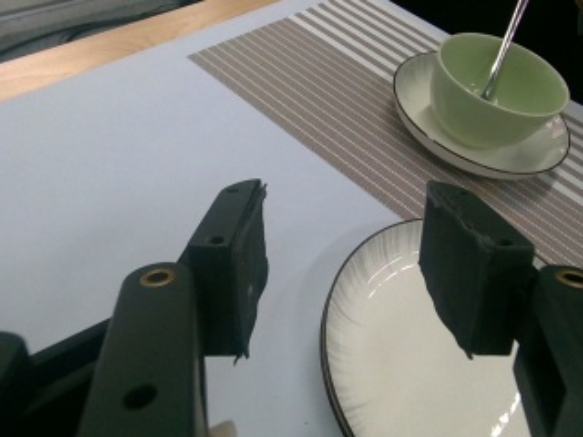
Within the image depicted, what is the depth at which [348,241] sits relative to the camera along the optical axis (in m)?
0.299

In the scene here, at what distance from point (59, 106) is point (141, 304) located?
34.4 cm

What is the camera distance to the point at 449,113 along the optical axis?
348mm

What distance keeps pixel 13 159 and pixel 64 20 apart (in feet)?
5.014

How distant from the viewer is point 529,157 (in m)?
0.364

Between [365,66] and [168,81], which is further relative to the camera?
[365,66]

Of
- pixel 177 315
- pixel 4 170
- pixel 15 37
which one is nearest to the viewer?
pixel 177 315

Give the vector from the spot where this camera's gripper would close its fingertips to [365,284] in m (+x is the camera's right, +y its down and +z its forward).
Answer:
(0.036, 0.047, 0.145)

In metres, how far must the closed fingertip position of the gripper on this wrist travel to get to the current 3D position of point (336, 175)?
0.233

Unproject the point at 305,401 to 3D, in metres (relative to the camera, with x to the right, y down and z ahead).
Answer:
(0.008, 0.106, 0.229)

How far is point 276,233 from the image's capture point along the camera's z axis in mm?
295

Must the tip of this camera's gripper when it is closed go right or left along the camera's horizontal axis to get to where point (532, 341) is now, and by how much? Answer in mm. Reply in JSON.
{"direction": "right", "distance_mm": 32}

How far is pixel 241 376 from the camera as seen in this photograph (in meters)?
0.234

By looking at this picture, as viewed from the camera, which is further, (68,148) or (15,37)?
(15,37)

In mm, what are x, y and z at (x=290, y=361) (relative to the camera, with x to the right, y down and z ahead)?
(0, 87, 242)

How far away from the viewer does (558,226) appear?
332 millimetres

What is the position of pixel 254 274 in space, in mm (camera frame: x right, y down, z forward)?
(-9, 13, 94)

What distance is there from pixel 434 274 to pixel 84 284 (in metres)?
0.230

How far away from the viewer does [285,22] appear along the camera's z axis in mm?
474

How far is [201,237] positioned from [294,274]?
19.9 centimetres

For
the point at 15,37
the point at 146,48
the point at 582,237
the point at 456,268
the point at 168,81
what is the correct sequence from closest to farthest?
the point at 456,268
the point at 582,237
the point at 168,81
the point at 146,48
the point at 15,37

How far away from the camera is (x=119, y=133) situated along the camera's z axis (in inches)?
13.22

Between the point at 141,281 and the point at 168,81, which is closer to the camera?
the point at 141,281

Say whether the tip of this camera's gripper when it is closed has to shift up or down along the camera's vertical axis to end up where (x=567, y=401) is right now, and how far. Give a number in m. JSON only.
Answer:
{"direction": "down", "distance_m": 0.031}

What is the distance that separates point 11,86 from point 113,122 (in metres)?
0.120

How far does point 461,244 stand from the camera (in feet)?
0.272

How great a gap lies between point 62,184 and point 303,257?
0.603 ft
